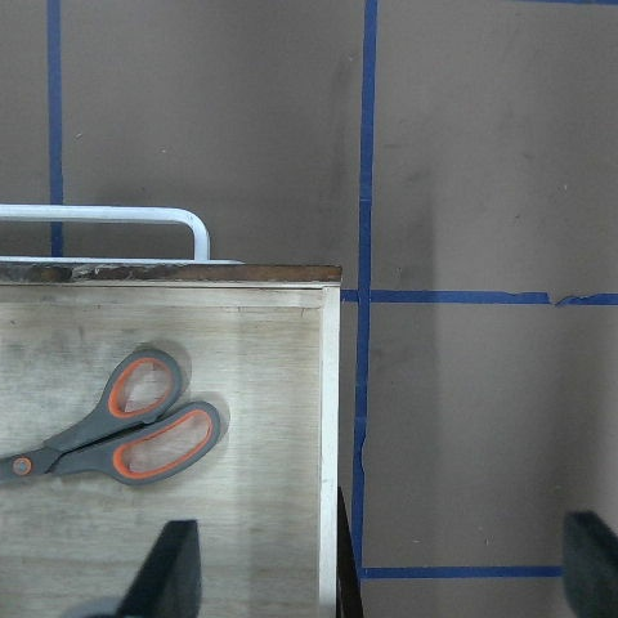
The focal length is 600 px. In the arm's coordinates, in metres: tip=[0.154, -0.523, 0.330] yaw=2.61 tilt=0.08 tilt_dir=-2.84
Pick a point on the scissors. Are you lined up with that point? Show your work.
Scissors: pixel (130, 438)
Going straight down, the gripper lands at: (340, 400)
Gap right in the image ≈ -0.127 m
Gap up in the image ≈ -0.026 m
Image right, in the arm's axes = (cos(yaw), sin(yaw)) = (cos(2.61), sin(2.61)) = (-0.862, 0.507)
Image up, in the arm's axes = (-sin(yaw), cos(yaw)) = (-0.507, -0.862)
Move = gap right * image right + gap up * image up = -0.127 * (-0.862, 0.507) + (-0.026) * (-0.507, -0.862) = (0.123, -0.042) m
Target = tip + move = (0.154, -0.523) + (0.123, -0.042) = (0.277, -0.565) m
Distance to move = sqrt(0.123^2 + (-0.042)^2) = 0.130 m
Lined up (within 0.02 m)? 0.130 >= 0.02, so no
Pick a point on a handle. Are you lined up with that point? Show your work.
Handle: pixel (188, 434)
Going straight down, the gripper lands at: (340, 400)
Gap right in the image ≈ -0.094 m
Gap up in the image ≈ -0.027 m
Image right, in the arm's axes = (cos(yaw), sin(yaw)) = (cos(2.61), sin(2.61)) = (-0.862, 0.507)
Image up, in the arm's axes = (-sin(yaw), cos(yaw)) = (-0.507, -0.862)
Move = gap right * image right + gap up * image up = -0.094 * (-0.862, 0.507) + (-0.027) * (-0.507, -0.862) = (0.095, -0.024) m
Target = tip + move = (0.154, -0.523) + (0.095, -0.024) = (0.249, -0.547) m
Distance to move = sqrt(0.095^2 + (-0.024)^2) = 0.098 m
Lined up (within 0.02 m)? 0.098 >= 0.02, so no
